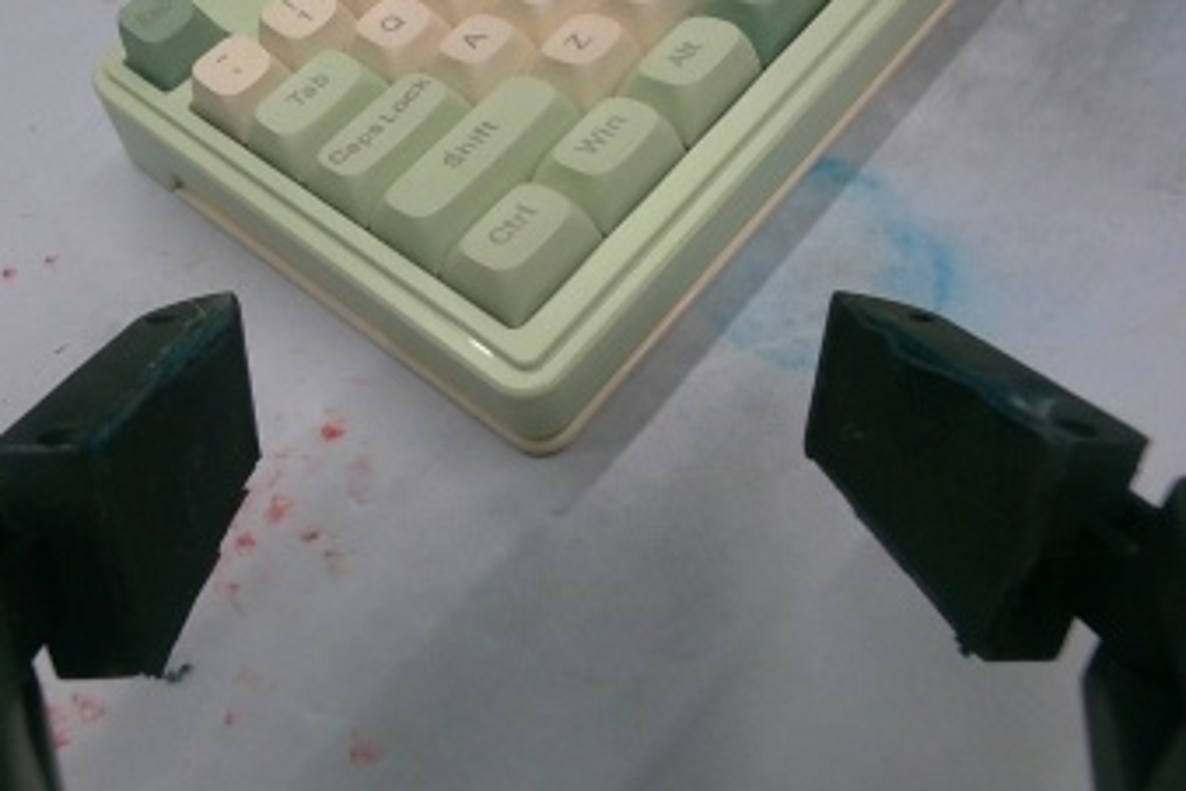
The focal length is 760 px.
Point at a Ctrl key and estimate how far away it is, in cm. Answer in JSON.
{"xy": [533, 239], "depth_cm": 12.3}
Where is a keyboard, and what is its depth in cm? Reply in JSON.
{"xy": [495, 145], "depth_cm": 13.3}
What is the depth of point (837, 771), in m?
0.10
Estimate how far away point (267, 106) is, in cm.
14.9
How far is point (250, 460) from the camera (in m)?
0.10
